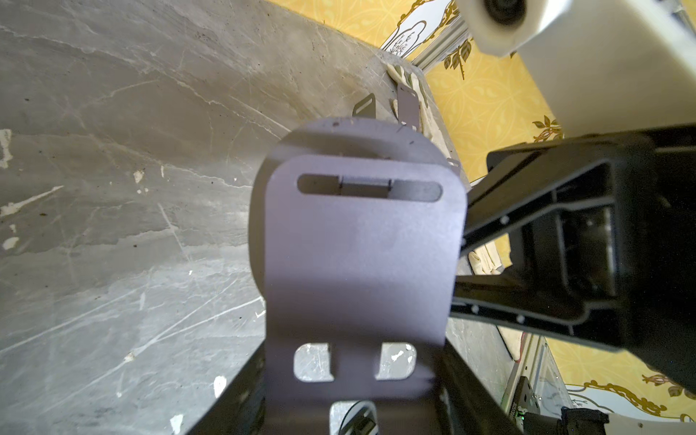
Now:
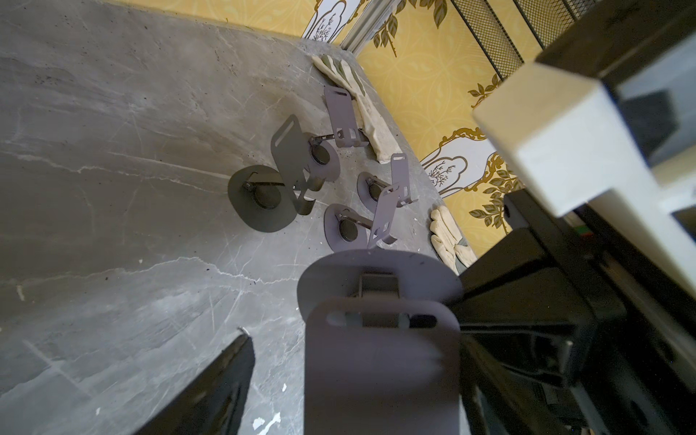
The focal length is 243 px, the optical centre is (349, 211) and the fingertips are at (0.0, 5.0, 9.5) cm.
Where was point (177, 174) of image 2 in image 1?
[270, 126]
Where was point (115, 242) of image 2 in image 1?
[222, 159]
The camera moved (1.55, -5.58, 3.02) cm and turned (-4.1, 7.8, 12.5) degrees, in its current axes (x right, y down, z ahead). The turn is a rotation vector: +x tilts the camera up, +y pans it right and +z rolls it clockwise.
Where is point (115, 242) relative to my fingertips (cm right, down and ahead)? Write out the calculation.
Same point in image 1: (222, 159)
Lens distortion: small, but non-square pixels can throw off triangulation
Depth ≈ 19.1 cm
Right of the camera = (x - centre x) · depth / focal length = (115 - 349) · 19.1 / 243 = -18.4 cm
Down from the camera = (y - centre y) · depth / focal length = (242 - 211) · 19.1 / 243 = 2.4 cm
From the fingertips = (right, down, depth) - fingertips = (-18.4, 2.4, 19.1) - (0.0, 5.0, 9.5) = (-18.4, -2.6, 9.6) cm
Between the fingers? no
